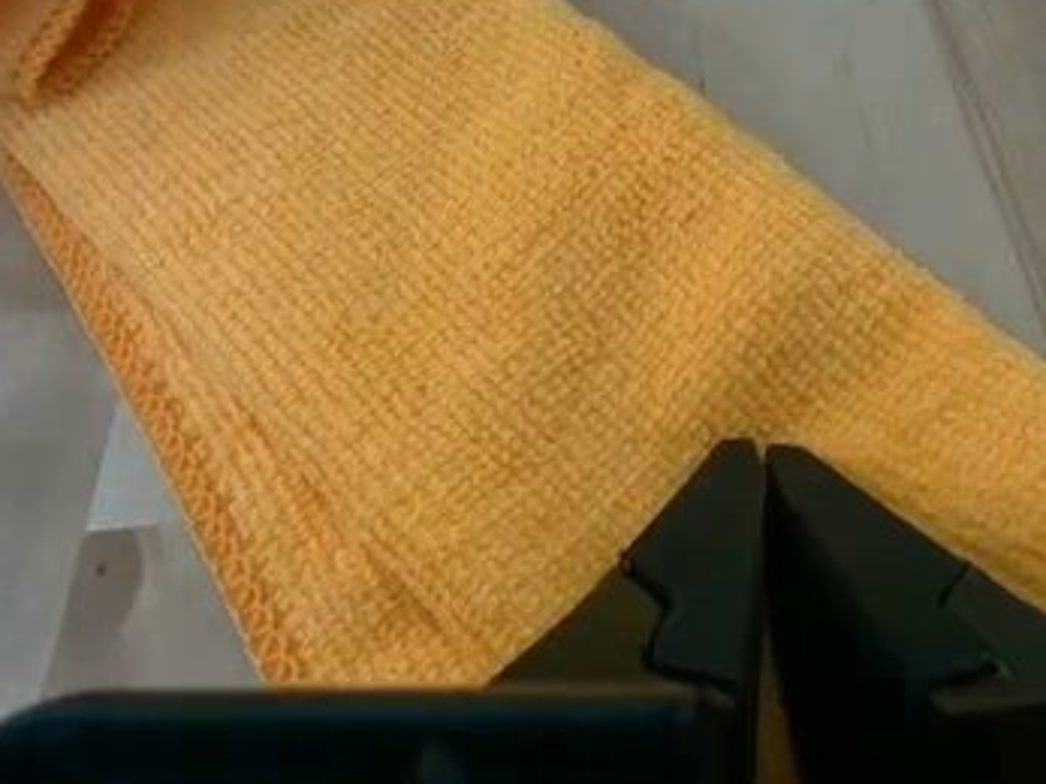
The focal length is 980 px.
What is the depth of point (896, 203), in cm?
13.5
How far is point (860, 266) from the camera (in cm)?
11.8
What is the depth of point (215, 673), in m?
0.11
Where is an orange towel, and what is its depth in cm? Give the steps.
Position in the image: (694, 369)
Endpoints: (260, 667), (686, 90)
Size in the image = sqrt((686 - 260)^2 + (667 - 90)^2) = 717 px
True size ≈ 8.9 cm
Distance from the camera = focal length * true size / size in the image = 980 * 8.9 / 717 = 12.2 cm
